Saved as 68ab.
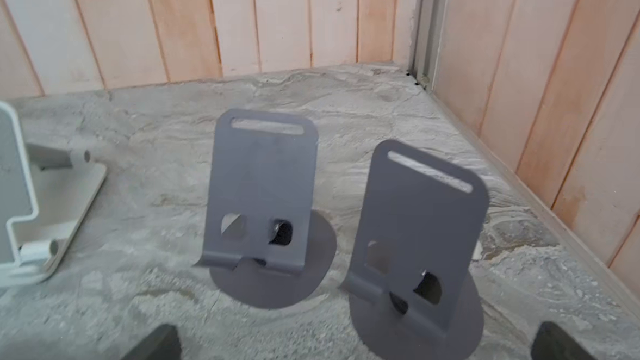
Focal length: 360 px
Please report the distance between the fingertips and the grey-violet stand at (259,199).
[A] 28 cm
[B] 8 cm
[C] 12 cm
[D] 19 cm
[C] 12 cm

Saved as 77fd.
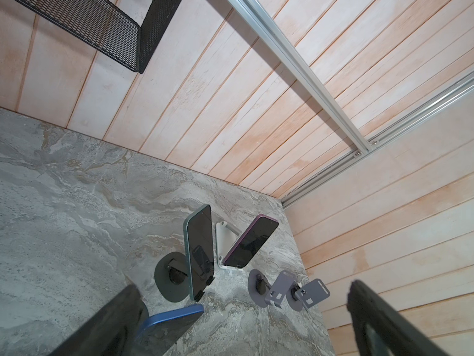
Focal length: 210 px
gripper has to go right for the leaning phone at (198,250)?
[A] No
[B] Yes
[A] No

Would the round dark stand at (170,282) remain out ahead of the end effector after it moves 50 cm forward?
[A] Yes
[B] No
[B] No

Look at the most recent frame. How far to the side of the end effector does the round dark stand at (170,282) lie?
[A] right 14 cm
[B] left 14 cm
[B] left 14 cm

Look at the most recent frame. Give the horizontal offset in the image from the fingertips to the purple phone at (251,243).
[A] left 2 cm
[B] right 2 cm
[B] right 2 cm

